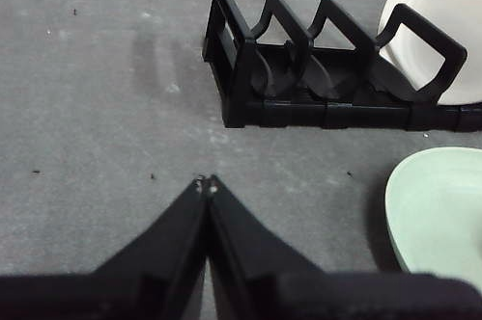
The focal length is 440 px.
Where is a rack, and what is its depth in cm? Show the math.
Location: (297, 82)
Edge pixels: (203, 54), (465, 58)
Span in the image = √((465 − 203)² + (58 − 54)²) = 262 px
Actual span ≈ 22.5 cm
Depth = focal length × actual span ÷ span in the image = 440 × 22.5 ÷ 262 = 37.8 cm
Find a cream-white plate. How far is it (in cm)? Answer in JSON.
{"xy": [446, 193], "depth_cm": 31.5}
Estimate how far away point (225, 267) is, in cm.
9.1
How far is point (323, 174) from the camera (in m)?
0.320
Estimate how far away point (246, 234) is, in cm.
9.3
